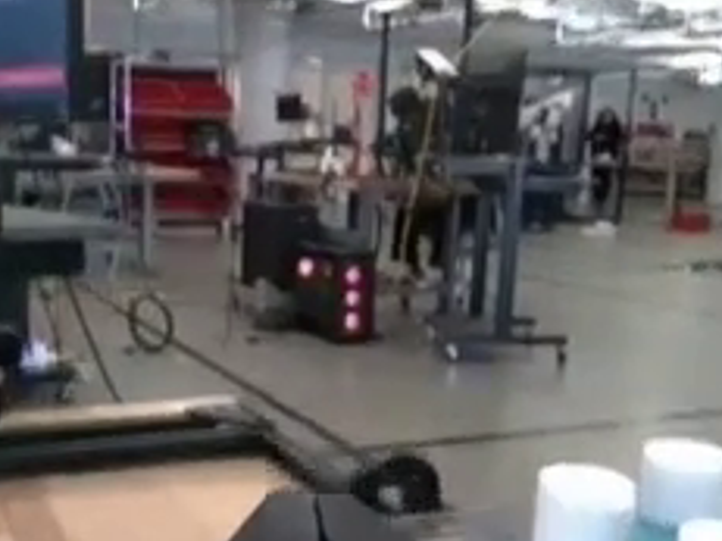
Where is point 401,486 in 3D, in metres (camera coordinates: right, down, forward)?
(0.027, 0.151, 0.712)

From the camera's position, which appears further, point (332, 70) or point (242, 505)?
point (332, 70)

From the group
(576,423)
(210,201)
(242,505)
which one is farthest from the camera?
(210,201)

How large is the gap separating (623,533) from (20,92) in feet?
2.896

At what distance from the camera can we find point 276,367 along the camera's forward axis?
4717mm

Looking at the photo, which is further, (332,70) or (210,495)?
(332,70)

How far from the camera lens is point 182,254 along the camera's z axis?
6.248m

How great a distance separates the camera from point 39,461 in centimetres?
74.3

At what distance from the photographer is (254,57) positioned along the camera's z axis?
631.5 centimetres

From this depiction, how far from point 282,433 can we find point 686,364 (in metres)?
4.730

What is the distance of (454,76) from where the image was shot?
5078 millimetres

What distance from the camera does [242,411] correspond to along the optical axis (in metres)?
0.881

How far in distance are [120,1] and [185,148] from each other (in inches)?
37.72

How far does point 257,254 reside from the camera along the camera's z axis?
5.576 m

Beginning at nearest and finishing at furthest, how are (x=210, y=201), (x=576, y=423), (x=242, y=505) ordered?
(x=242, y=505), (x=576, y=423), (x=210, y=201)

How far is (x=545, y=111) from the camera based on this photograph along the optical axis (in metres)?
6.284

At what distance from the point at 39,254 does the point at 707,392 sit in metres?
4.053

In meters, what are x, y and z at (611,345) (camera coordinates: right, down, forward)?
(1.285, 0.406, 5.553)

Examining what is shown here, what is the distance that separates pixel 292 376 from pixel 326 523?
14.728 feet

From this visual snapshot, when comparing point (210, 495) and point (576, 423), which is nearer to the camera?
point (210, 495)

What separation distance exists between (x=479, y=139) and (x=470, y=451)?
1.906 metres

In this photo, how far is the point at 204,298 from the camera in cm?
585.3

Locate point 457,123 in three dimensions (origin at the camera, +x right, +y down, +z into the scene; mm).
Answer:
(443, -698, 5111)
